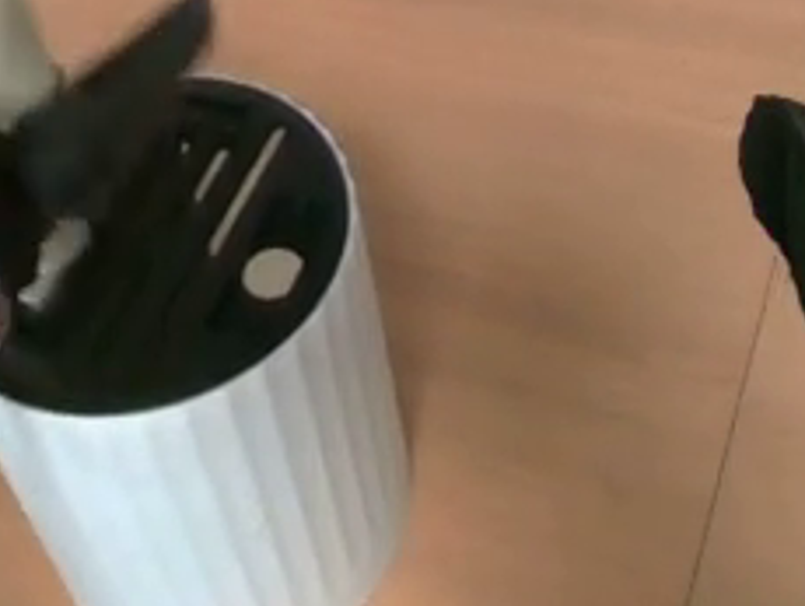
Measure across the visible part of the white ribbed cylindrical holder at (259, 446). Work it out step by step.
Physical span ≈ 13.8 cm
Edges: (56, 560), (389, 374)
Span in the image = √((389 - 56)² + (560 - 374)²) = 381 px
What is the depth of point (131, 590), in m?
0.41
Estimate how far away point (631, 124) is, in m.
0.64
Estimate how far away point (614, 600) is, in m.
0.46
